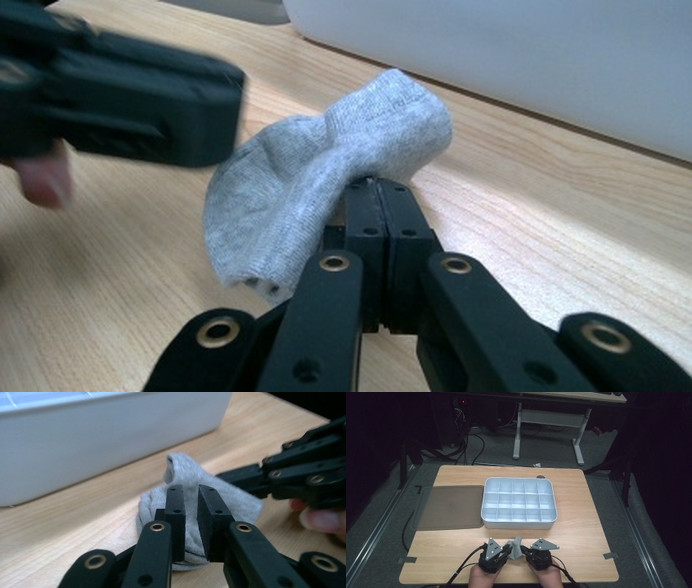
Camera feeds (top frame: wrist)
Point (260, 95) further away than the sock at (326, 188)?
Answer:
yep
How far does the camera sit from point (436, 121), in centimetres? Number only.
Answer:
9.3
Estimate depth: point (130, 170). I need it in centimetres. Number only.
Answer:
17.9
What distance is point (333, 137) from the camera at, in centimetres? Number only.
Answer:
9.3
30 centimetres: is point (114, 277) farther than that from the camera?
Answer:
nope
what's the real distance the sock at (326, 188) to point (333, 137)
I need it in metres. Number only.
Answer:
0.016
